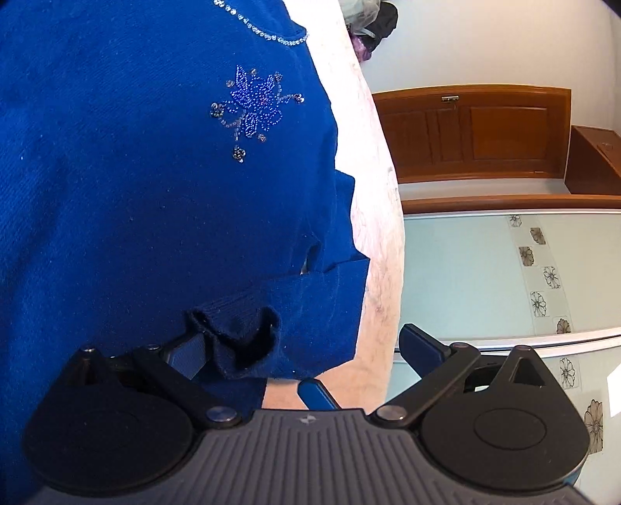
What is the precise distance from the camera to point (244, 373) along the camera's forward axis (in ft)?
0.526

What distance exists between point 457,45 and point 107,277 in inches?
93.54

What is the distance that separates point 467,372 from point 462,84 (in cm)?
242.5

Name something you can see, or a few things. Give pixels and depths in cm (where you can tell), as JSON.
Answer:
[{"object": "glass wardrobe panel", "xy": [485, 272]}, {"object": "brown wooden door", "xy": [470, 128], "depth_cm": 195.2}, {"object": "pale pink bed", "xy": [373, 163], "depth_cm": 54.3}, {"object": "beaded flower", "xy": [254, 107], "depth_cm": 17.8}]

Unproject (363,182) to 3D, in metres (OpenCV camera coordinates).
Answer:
(0.092, -0.124, 0.463)

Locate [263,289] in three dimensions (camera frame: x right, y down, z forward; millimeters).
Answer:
(-28, 20, 185)

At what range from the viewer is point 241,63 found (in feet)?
0.528

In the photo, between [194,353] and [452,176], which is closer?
[194,353]

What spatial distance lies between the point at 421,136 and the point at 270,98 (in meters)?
2.366

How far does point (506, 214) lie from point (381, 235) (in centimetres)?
113.4

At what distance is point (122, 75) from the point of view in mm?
86

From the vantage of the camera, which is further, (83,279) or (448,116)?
(448,116)

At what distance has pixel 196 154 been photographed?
0.136 metres

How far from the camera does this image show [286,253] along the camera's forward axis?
215mm

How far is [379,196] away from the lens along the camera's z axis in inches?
22.61

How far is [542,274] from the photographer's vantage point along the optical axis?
0.960 m

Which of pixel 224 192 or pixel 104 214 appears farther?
pixel 224 192

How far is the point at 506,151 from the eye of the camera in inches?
78.09
